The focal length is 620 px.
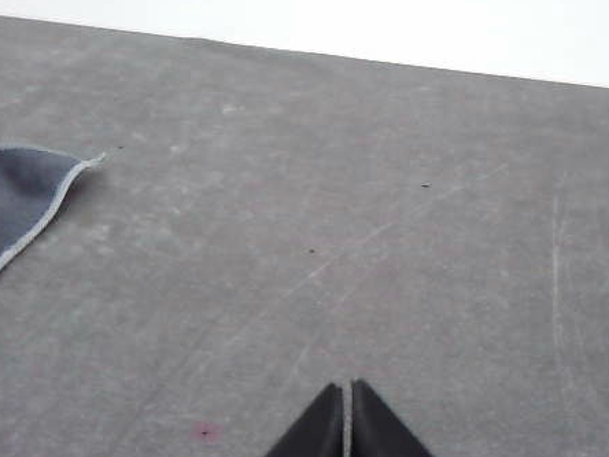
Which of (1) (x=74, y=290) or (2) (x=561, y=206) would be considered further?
(2) (x=561, y=206)

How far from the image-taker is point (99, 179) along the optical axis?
1.412 ft

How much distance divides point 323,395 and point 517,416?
0.180m

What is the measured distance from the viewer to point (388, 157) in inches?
19.26

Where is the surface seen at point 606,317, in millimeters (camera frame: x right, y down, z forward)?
(164, 48, 327)

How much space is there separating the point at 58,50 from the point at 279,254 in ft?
1.348

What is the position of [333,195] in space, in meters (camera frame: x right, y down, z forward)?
(0.020, -0.023, 0.430)

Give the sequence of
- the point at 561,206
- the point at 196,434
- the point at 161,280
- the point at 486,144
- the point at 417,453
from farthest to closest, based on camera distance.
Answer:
the point at 486,144 → the point at 561,206 → the point at 161,280 → the point at 196,434 → the point at 417,453

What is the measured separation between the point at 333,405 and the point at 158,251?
263 mm

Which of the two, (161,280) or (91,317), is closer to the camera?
(91,317)

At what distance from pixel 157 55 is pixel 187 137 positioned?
20.3 centimetres

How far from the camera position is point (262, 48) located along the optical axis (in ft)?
2.318

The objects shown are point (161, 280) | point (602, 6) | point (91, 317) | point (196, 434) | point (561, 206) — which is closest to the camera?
point (196, 434)

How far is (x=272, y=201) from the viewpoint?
1.368 feet

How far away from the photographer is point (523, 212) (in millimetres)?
424

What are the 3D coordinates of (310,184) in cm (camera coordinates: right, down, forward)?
(0.4, -3.1, 44.0)

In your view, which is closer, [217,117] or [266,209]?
[266,209]

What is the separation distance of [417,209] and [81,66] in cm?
37.2

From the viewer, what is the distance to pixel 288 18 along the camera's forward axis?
69.6cm

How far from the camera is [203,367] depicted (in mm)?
283

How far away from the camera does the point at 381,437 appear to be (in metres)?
0.098

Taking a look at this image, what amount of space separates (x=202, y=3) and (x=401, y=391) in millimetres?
555

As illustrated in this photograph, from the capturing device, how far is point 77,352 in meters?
0.288
